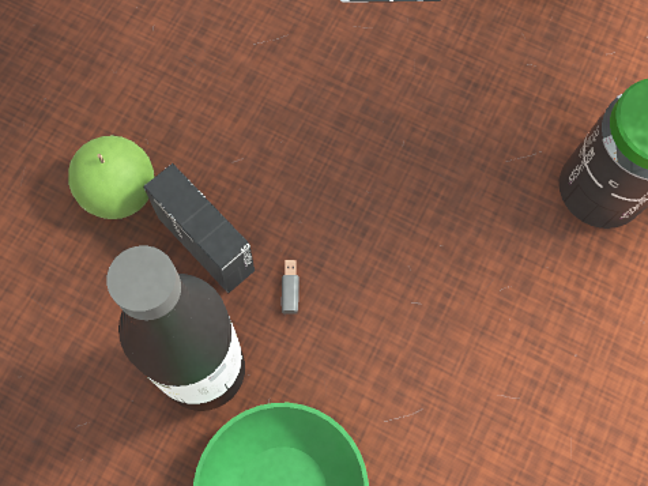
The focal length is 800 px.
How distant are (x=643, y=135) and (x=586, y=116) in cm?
14.1

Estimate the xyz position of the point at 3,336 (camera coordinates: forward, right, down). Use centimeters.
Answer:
(57.3, -23.0, 6.7)

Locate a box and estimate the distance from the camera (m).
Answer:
(200,228), 0.535 m

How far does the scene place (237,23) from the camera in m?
0.66

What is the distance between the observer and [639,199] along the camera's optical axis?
1.804ft

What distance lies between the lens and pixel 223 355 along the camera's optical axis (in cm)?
45.0

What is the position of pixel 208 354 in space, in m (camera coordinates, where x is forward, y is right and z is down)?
(0.426, -0.062, 0.060)

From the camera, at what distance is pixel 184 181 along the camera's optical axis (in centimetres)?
54.6

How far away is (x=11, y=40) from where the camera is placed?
65.1 centimetres

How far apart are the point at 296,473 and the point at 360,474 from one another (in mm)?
50

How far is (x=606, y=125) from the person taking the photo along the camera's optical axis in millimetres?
527

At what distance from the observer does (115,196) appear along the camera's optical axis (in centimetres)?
56.0

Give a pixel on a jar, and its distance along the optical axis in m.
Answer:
[635, 151], 0.504 m

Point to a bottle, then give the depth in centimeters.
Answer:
(176, 330), 39.1 centimeters

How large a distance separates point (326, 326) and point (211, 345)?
0.17 metres

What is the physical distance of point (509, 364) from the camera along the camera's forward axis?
576 mm

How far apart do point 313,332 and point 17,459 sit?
0.728 feet
